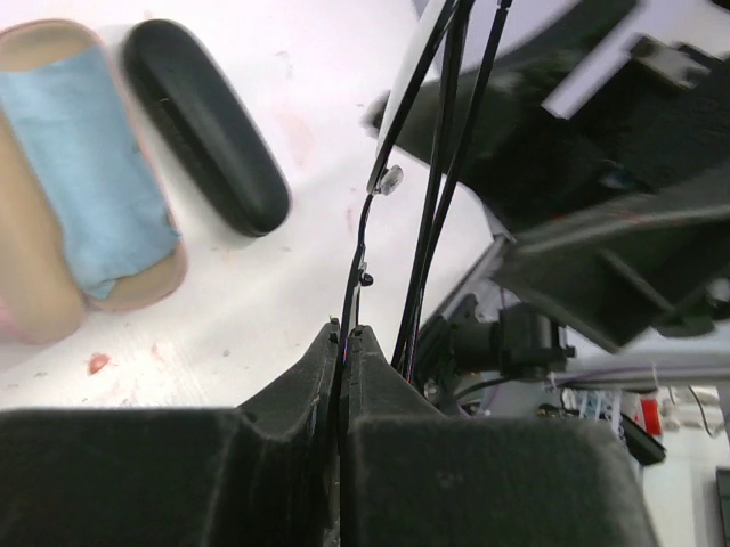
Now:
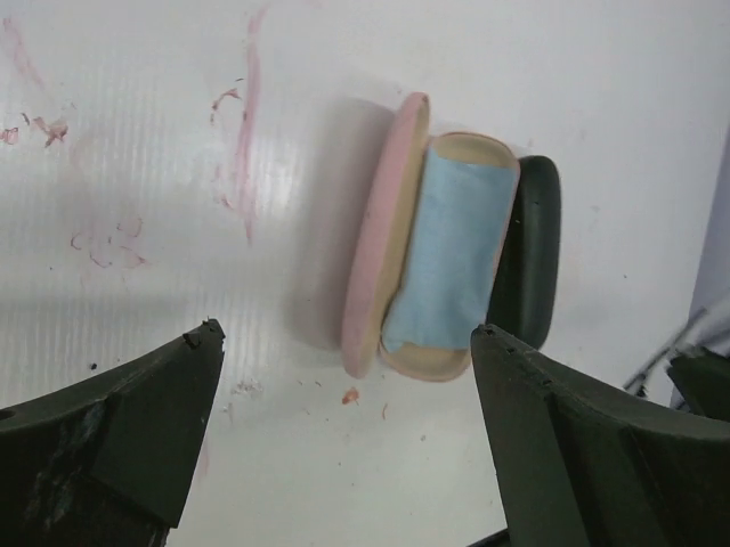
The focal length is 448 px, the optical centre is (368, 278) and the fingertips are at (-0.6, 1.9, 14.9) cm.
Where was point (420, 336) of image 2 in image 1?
[129, 265]
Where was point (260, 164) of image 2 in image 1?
out of view
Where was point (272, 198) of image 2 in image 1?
out of view
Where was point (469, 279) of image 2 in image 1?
[135, 181]
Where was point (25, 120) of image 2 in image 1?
out of view
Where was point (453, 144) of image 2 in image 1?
[13, 48]
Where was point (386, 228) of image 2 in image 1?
out of view
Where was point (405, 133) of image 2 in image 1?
out of view
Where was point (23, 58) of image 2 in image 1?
out of view
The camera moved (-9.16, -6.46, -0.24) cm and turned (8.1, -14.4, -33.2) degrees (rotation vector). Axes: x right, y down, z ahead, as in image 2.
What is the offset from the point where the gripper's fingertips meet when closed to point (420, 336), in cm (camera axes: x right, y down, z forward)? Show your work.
Match in image 1: (129, 265)
Lens distortion: small
Corrected for the turn = (129, 265) rotated by (-8.1, 14.4, 33.2) degrees = (279, 237)
Disparity in x = 279 - 420 = -141 px
Pixels from centre = 279 - 368 = -89 px
Depth = (focal length * move right - pixels from centre * move ahead) / disparity = (448 * (-9.16) - (-89) * (-0.24)) / (-141) = (-4103.68 - 21.36) / (-141) = -4125.04 / (-141) = 29.3 cm
Right of the camera = (x - centre x) * depth / focal length = (420 - 368) * 29.3 / 448 = 3.4 cm
Down from the camera = (y - centre y) * depth / focal length = (336 - 278) * 29.3 / 448 = 3.8 cm
Offset = (right, down, depth) - fingertips = (3.4, 3.8, 29.3) - (-0.6, 1.9, 14.9) = (4.0, 1.9, 14.4) cm
Would closing now pinch that exact spot? no
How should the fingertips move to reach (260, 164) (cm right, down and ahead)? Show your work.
Match in image 1: out of view, so can't triangulate
Depth ≈ 22.9 cm
Right of the camera = (x - centre x) * depth / focal length = (260 - 368) * 22.9 / 448 = -5.5 cm
Down from the camera = (y - centre y) * depth / focal length = (164 - 278) * 22.9 / 448 = -5.8 cm
Offset = (right, down, depth) - fingertips = (-5.5, -5.8, 22.9) - (-0.6, 1.9, 14.9) = (-4.9, -7.7, 8.0) cm
Would closing now pinch that exact spot? no
